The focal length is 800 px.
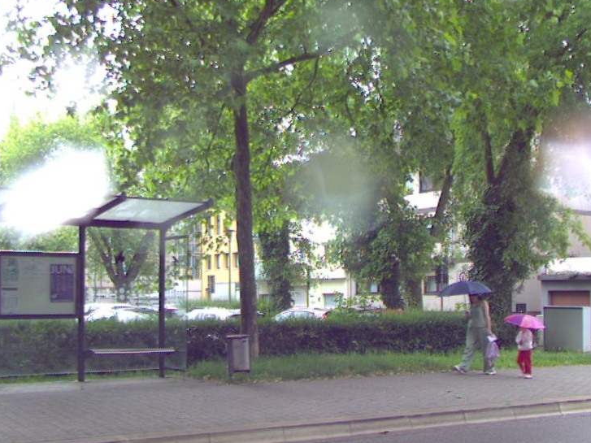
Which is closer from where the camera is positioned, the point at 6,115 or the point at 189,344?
the point at 189,344

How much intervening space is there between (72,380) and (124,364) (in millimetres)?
3217

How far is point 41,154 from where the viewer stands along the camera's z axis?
4028cm

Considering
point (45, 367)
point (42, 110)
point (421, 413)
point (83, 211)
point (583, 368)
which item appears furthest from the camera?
point (42, 110)

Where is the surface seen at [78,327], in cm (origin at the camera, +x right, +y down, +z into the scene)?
(-357, 167, 1272)

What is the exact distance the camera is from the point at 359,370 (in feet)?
47.1

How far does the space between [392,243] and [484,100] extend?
11124mm

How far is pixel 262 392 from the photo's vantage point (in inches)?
442

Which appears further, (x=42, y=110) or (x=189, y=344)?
(x=42, y=110)

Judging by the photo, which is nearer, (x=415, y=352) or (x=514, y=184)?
(x=415, y=352)

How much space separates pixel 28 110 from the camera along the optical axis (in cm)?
3979

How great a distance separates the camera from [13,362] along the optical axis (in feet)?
46.8

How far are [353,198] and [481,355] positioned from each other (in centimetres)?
1156

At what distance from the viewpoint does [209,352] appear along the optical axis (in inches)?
647

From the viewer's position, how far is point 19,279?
12.2 m

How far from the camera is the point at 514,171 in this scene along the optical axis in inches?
857

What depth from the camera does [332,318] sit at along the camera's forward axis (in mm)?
18473

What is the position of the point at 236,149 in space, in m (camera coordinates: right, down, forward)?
(-1.15, -1.31, 15.20)

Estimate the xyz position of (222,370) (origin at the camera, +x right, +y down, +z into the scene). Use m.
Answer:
(-1.25, 2.39, 13.21)

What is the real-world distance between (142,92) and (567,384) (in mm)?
8082

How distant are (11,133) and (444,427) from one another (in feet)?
113

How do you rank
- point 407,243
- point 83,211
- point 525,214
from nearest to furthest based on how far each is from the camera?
point 83,211 → point 525,214 → point 407,243

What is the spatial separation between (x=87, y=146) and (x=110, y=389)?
3514cm
